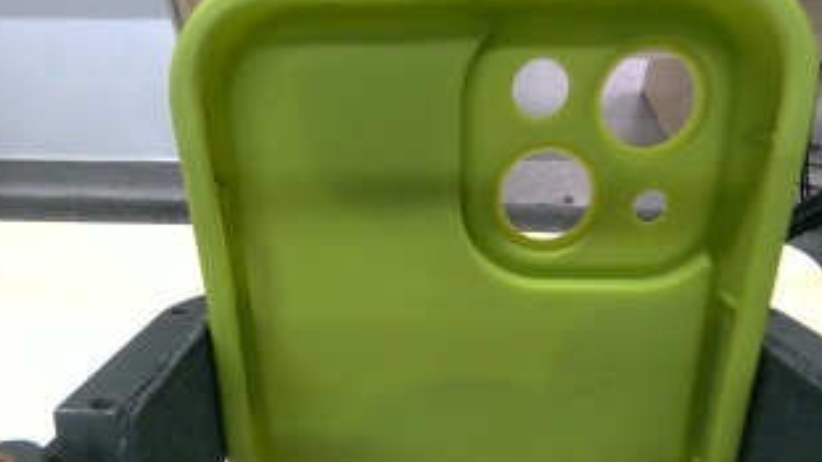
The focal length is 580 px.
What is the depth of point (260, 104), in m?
0.073
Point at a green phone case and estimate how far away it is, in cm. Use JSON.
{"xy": [490, 368], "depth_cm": 8.3}
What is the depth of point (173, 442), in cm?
7.0
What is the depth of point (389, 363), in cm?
8.4
